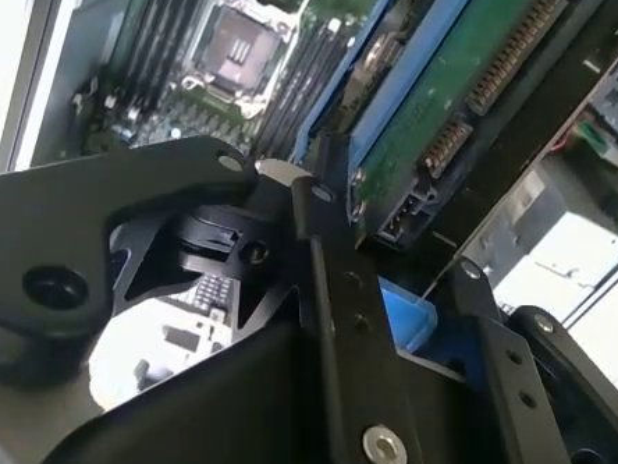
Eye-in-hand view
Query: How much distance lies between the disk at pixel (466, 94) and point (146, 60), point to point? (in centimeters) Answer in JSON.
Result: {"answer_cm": 43.3}
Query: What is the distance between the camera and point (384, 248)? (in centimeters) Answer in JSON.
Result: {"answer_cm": 12.2}
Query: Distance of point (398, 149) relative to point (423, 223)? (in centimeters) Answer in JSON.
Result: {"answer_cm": 2.0}
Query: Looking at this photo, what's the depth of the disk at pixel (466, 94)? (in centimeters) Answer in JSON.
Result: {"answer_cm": 10.8}
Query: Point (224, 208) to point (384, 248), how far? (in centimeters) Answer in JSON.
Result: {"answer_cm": 3.7}
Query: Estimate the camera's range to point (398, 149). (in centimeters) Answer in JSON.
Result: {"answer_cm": 12.6}
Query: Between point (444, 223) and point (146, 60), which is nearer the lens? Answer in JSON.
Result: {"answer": "point (444, 223)"}
